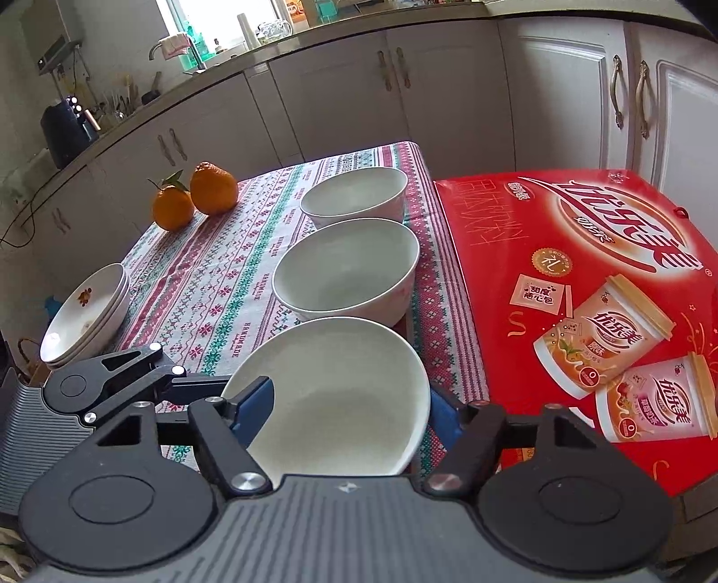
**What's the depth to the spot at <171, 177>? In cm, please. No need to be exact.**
48

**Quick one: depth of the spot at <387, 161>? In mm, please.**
490

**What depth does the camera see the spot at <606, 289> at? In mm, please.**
223

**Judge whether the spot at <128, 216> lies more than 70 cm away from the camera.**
yes

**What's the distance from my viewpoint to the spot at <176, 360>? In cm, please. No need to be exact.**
29

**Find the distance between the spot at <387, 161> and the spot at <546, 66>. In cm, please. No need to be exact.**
57

